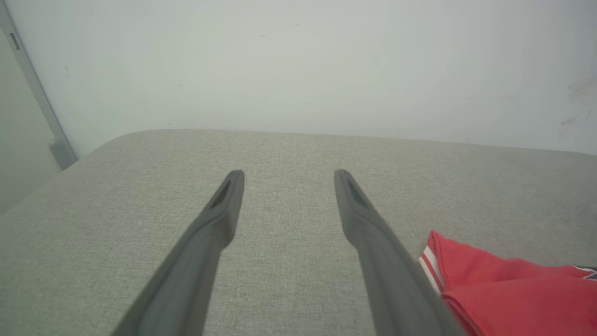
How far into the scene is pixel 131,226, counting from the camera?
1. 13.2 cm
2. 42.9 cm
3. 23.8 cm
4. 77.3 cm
3.
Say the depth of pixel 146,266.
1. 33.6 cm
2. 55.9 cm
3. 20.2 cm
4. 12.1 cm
3.
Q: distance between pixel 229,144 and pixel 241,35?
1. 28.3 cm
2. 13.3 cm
1.
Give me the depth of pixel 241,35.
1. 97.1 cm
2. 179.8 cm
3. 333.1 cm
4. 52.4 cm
4.
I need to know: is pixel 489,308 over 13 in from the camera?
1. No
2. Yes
1.
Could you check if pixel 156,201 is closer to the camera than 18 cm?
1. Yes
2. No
2.
